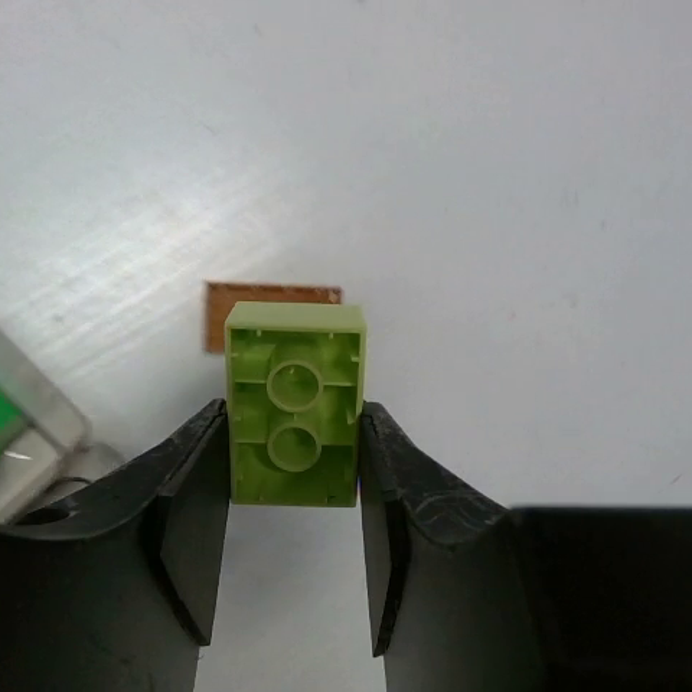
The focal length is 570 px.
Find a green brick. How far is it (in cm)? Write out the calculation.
Location: (293, 353)
Opposite edges: (295, 304), (295, 503)
Apparent size = 503 - 304 = 199 px
True size ≈ 4.8 cm
Distance = focal length * true size / apparent size = 570 * 4.8 / 199 = 13.7 cm
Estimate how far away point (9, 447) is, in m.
0.206
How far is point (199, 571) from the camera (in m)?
0.104
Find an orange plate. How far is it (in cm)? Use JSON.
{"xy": [222, 296], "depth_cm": 25.8}
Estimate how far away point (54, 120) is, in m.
0.244
